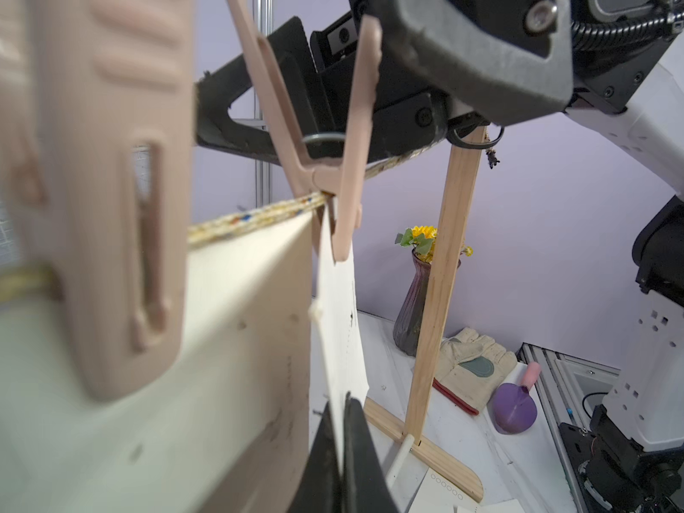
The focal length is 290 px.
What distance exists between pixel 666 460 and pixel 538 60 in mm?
530

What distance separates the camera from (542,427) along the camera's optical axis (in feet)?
1.710

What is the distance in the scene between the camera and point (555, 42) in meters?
0.078

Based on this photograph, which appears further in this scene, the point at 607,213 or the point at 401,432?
the point at 607,213

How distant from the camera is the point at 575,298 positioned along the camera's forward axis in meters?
0.646

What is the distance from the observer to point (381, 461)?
0.226 ft

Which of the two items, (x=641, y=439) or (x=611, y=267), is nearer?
(x=641, y=439)

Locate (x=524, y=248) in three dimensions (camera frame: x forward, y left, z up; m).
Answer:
(0.639, -0.411, 0.017)

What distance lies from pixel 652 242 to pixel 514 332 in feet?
1.535

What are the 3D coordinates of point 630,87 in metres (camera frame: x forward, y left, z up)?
(0.183, -0.188, 0.103)

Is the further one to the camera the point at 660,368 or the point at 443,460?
the point at 443,460

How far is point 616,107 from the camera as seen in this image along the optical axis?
189 mm

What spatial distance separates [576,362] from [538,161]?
464 millimetres

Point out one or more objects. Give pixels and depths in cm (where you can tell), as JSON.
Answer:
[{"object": "purple funnel", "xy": [513, 408], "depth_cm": 52.3}, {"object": "string", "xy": [253, 216]}]

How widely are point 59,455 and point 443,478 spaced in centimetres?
51.7

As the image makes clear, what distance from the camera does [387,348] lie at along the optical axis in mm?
650

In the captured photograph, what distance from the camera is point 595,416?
1.346ft

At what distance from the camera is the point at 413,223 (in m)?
0.687
